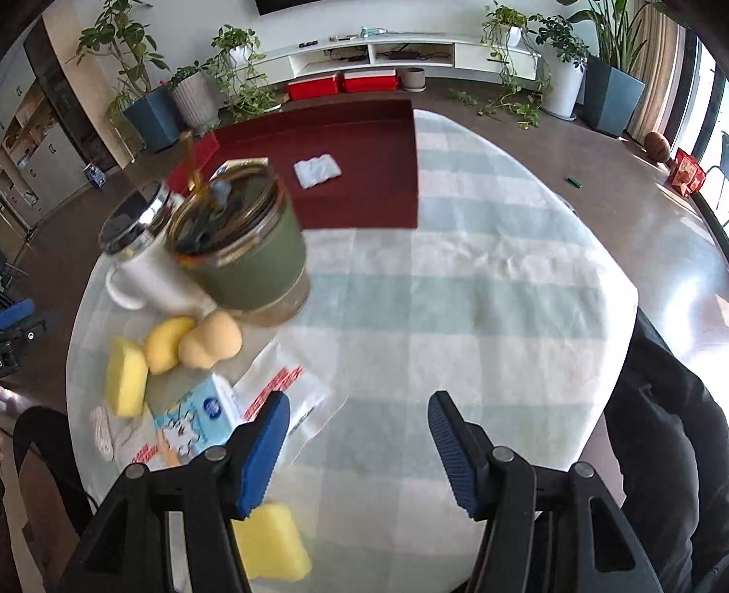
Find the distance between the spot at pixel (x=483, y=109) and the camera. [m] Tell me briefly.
The spot at pixel (x=483, y=109) appears at a camera distance of 1.356 m.
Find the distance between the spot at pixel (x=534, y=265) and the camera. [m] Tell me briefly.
The spot at pixel (x=534, y=265) appears at a camera distance of 0.236 m.
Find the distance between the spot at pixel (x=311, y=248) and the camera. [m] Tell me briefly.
The spot at pixel (x=311, y=248) appears at a camera distance of 0.275 m.
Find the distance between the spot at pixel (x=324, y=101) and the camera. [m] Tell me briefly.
The spot at pixel (x=324, y=101) appears at a camera distance of 1.593 m.
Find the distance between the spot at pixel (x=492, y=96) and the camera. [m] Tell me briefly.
The spot at pixel (x=492, y=96) appears at a camera distance of 1.471 m.
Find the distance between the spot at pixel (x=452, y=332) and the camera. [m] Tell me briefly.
The spot at pixel (x=452, y=332) appears at a camera distance of 0.213 m.
